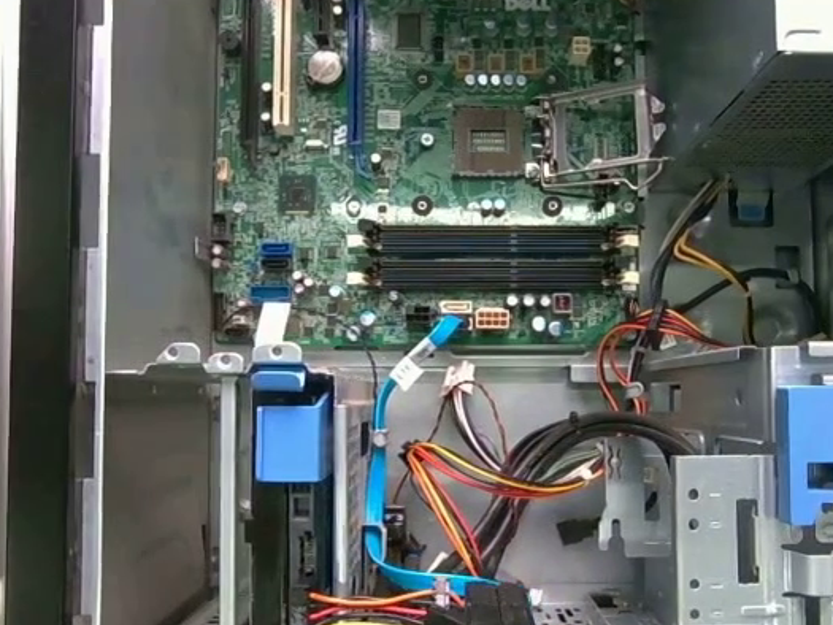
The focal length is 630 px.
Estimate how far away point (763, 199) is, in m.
0.378
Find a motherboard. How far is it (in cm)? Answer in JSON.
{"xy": [437, 141], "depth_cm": 36.8}
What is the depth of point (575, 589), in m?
0.373
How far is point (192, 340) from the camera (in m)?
0.342
